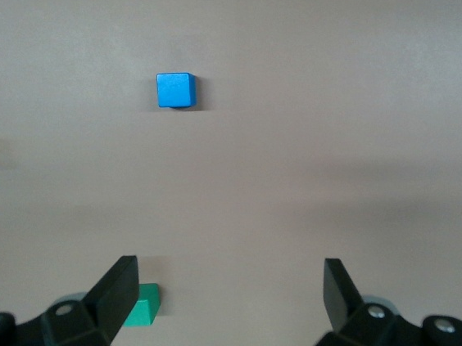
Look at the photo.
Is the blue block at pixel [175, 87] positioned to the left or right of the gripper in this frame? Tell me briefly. Left, that's it.
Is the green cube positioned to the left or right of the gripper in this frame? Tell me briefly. Left, that's it.
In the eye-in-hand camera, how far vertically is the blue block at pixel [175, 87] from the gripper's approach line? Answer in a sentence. Move 11.6 centimetres up.
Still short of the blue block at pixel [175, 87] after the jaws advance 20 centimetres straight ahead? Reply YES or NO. YES
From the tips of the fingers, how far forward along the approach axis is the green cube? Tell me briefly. 33.1 centimetres along the approach axis.
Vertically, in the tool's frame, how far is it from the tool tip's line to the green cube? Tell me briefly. 24.5 centimetres down in the wrist view.
